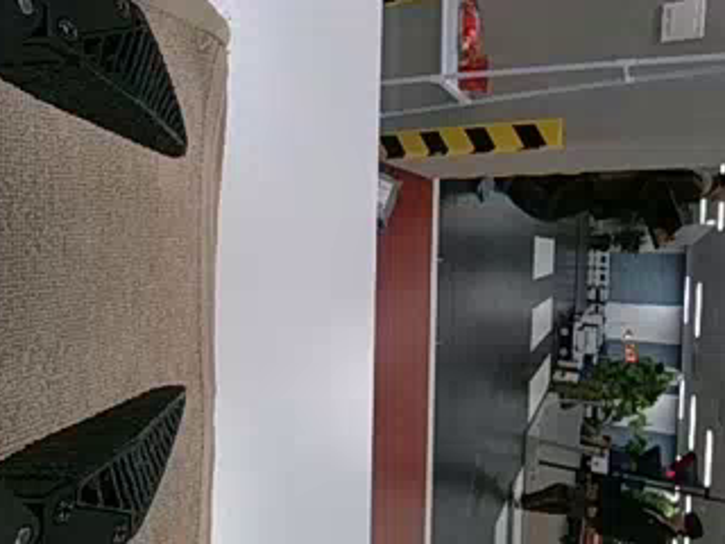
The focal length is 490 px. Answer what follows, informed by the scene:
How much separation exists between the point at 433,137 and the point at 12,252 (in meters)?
1.914

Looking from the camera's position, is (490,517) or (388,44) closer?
(388,44)

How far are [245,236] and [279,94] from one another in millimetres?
101

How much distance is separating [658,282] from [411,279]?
968.0 centimetres

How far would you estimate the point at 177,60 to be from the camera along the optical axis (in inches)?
9.41

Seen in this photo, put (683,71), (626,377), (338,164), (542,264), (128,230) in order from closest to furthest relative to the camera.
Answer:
(128,230)
(338,164)
(683,71)
(542,264)
(626,377)

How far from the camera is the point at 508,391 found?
5148 mm

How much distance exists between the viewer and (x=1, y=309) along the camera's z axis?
0.183 meters

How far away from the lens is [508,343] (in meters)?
5.071

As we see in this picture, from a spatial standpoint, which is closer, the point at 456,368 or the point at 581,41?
the point at 581,41

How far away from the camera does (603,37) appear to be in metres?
1.658

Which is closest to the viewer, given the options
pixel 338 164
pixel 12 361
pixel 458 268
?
pixel 12 361

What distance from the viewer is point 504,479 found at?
5096 mm

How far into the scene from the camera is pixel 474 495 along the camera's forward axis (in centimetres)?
405.0

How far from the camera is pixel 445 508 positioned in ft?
10.984

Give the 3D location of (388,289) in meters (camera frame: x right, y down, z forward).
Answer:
(0.129, 0.083, 2.394)

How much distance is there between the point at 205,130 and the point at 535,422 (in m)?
7.117

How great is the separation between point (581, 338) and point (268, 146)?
9.255 meters

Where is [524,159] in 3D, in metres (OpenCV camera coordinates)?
(0.702, -0.485, 2.098)

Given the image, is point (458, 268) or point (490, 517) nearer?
point (458, 268)

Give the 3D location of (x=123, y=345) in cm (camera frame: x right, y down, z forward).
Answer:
(-11.0, 3.4, 22.8)

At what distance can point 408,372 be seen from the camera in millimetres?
2653

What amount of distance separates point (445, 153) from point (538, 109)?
0.391 meters
